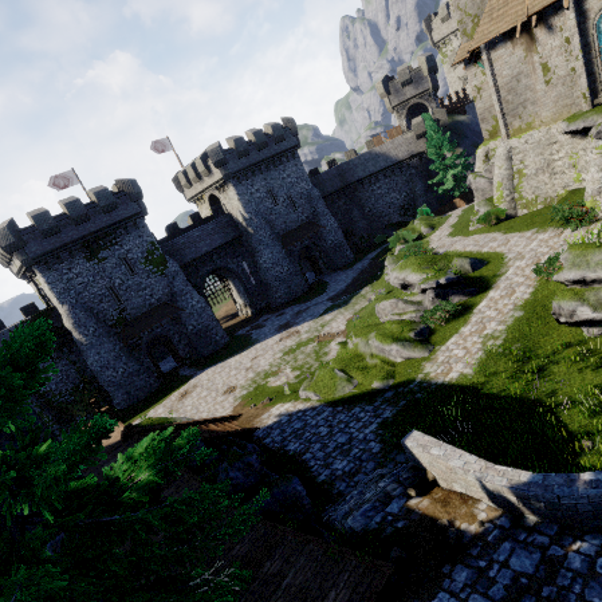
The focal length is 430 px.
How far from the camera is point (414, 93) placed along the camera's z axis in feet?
175

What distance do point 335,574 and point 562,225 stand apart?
21506 millimetres

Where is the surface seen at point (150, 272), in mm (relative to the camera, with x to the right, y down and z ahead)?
(-13757, -2402, 40414)

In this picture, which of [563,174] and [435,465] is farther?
[563,174]

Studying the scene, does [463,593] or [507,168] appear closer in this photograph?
[463,593]

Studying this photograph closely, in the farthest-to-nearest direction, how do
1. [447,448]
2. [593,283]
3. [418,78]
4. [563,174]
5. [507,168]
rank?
[418,78], [507,168], [563,174], [593,283], [447,448]

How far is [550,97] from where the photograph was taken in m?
25.7

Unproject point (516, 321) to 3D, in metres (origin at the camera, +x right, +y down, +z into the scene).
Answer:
(8.54, 0.84, 16.68)

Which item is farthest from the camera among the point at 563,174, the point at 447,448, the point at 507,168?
the point at 507,168

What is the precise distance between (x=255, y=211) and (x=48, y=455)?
4386 cm

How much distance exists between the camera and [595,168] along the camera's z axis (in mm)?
20628

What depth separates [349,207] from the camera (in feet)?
186

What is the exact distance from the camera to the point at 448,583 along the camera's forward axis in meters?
6.50

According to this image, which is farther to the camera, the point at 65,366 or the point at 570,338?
the point at 65,366

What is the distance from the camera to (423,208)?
44963 millimetres

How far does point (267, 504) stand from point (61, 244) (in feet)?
107

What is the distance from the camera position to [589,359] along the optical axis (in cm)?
1318

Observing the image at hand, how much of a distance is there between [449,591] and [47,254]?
37.8 metres

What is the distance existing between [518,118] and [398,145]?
2570cm

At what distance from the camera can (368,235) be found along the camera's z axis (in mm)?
56394

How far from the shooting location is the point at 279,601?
750cm

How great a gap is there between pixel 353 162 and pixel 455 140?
12467 mm

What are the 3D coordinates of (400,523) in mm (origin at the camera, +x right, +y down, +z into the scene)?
(1973, 4432, 8047)
